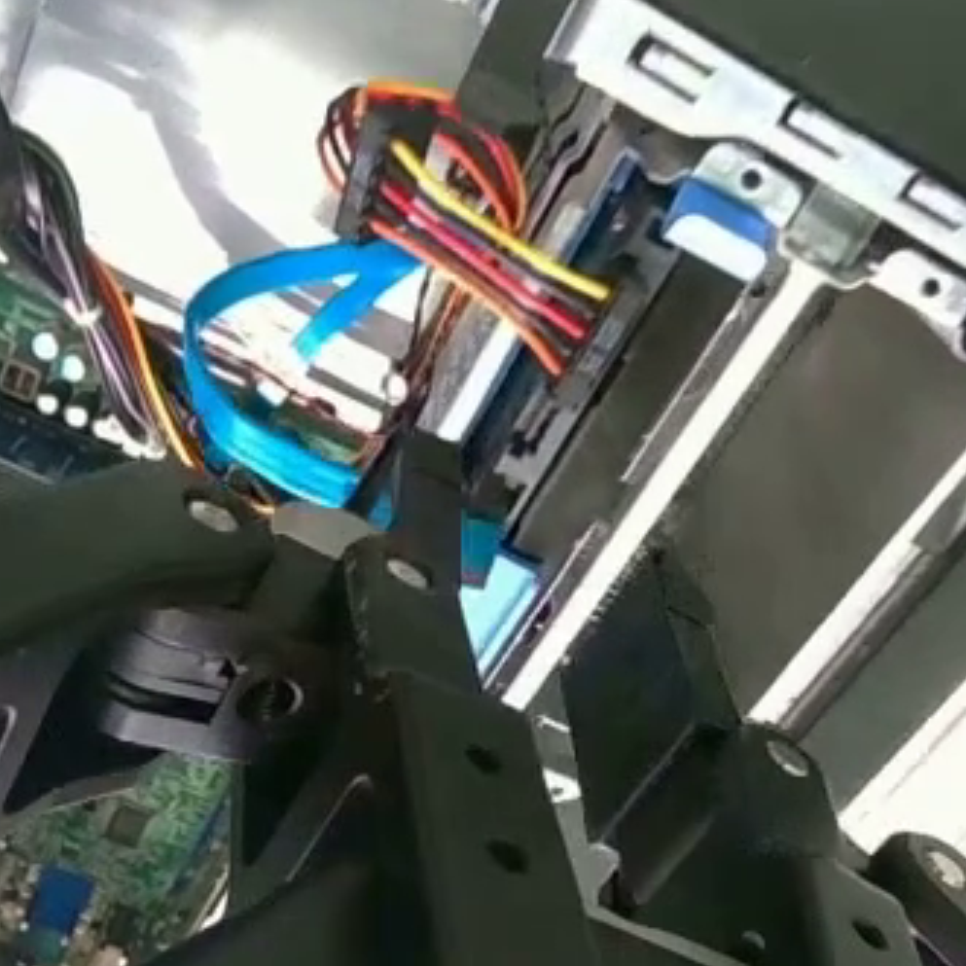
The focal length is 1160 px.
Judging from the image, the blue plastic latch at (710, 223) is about 0.7 in long.
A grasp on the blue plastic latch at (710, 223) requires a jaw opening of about 0.4 in.
